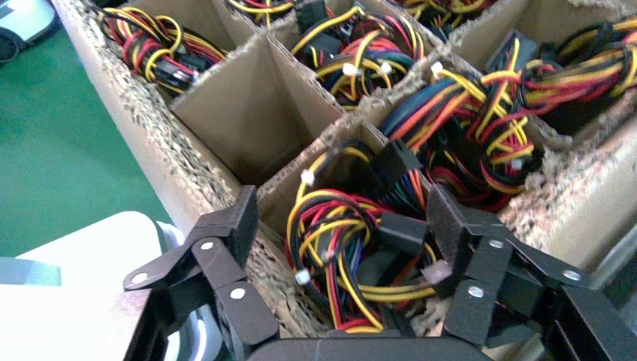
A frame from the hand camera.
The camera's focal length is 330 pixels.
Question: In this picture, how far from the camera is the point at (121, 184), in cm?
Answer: Approximately 110.4 centimeters.

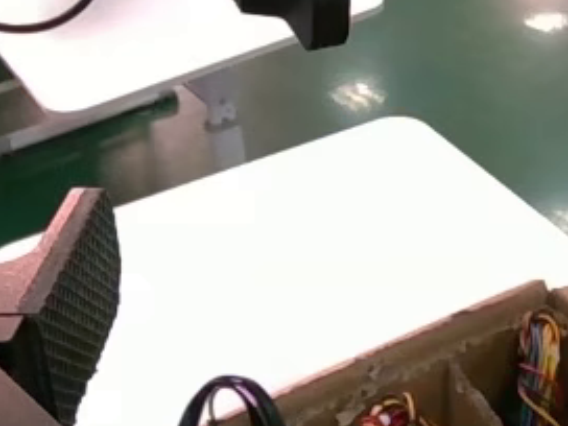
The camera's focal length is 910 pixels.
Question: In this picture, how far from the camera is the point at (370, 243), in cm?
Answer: Approximately 97.0 centimeters.

